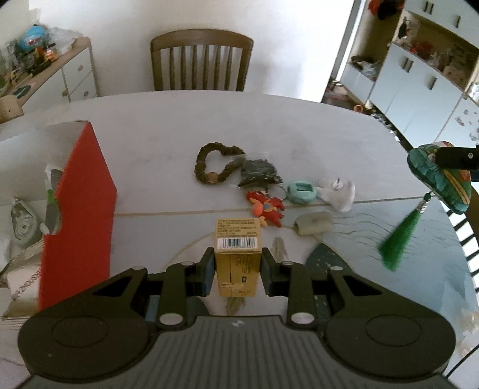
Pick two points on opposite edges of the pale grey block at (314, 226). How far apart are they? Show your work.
Physical size ≈ 2.7 cm
Edge pixels: (311, 212), (316, 235)
Size in pixels = √((316 − 311)² + (235 − 212)²) = 24 px
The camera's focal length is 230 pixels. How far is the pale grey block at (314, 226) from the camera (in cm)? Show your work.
Depth = focal length × physical size ÷ size in pixels = 230 × 2.7 ÷ 24 = 25.9 cm
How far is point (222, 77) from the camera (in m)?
0.953
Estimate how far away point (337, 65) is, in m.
2.354
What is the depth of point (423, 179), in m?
0.148
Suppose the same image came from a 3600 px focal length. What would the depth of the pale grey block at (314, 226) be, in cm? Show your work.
Depth = focal length × physical size ÷ size in pixels = 3600 × 2.7 ÷ 24 = 405.0 cm
